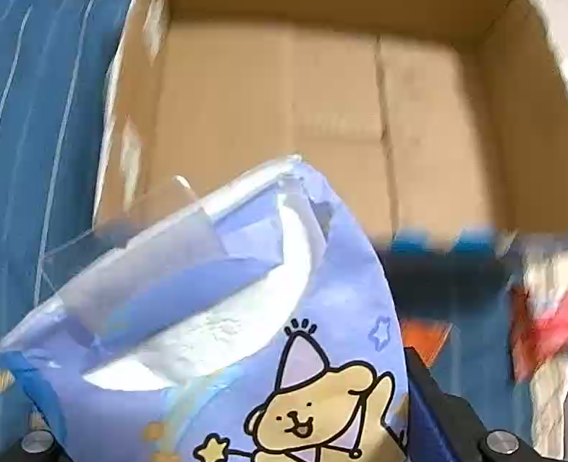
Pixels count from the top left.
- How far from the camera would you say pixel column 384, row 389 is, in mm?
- Depth: 92 millimetres.
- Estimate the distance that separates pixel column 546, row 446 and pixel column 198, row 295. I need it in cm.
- I'd say 42.9 centimetres.
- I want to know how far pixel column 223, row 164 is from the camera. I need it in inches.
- Its depth is about 14.5 inches.
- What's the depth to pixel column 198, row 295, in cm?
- It's about 8.1 centimetres away.
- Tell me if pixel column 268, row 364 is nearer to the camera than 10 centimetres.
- yes
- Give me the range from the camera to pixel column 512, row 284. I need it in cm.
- It's 37.7 centimetres away.
